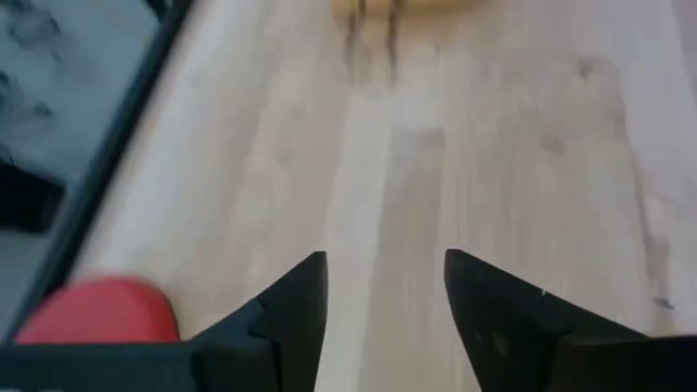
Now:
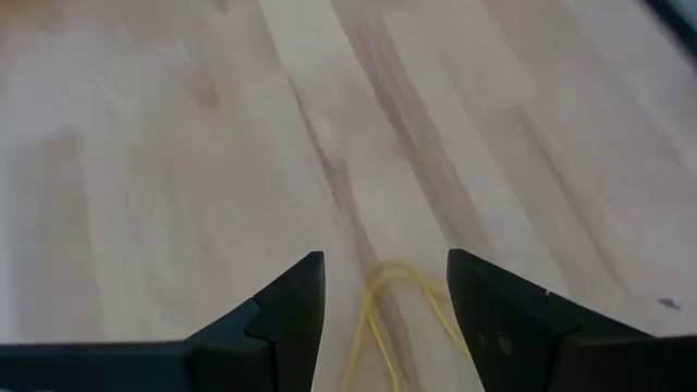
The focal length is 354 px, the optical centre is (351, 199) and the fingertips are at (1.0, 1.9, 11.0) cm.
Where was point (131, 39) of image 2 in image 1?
[499, 78]
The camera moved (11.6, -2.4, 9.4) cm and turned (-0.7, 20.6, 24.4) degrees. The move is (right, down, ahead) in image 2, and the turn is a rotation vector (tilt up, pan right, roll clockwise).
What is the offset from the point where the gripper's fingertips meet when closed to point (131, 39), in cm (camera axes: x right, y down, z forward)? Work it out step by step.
In image 1: (499, 78)
Lens distortion: small
With the camera's turn undone = (499, 78) rotated by (0.7, -20.6, -24.4) degrees = (308, 58)
Parallax in x = 308 - 131 = 177 px
Pixels from centre = 308 - 351 = -43 px
Depth = (focal length × move right - pixels from centre × move ahead) / parallax = (354 × 11.6 - (-43) × 9.4) / 177 = (4106.4 - (-404.2)) / 177 = 4510.6 / 177 = 25.5 cm
Right of the camera ≈ -16.1 cm
Down from the camera ≈ -11.7 cm
Offset = (right, down, depth) - fingertips = (-16.1, -11.7, 25.5) - (1.0, 1.9, 11.0) = (-17.1, -13.6, 14.5) cm
Would closing now pinch that exact spot? no
